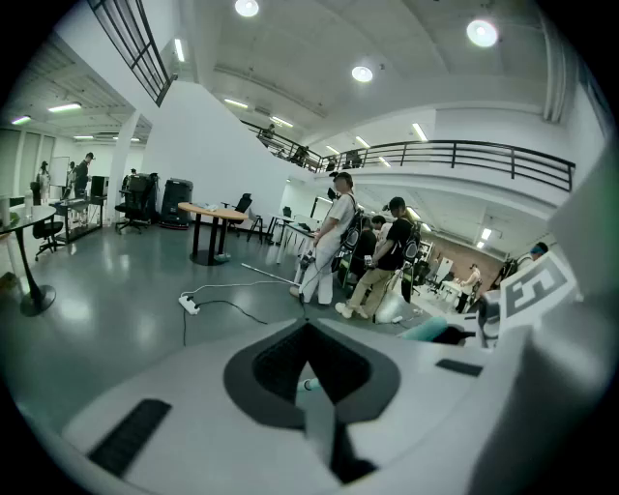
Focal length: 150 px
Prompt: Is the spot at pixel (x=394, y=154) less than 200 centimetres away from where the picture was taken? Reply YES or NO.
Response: NO.

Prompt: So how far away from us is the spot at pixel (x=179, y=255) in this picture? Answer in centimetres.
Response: 164.0

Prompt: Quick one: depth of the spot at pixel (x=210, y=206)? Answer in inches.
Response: 61.8

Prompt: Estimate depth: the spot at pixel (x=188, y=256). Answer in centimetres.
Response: 170.5

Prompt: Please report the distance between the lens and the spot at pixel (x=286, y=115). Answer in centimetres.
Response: 378.6

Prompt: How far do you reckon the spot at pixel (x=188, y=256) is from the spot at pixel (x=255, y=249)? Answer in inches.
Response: 51.6

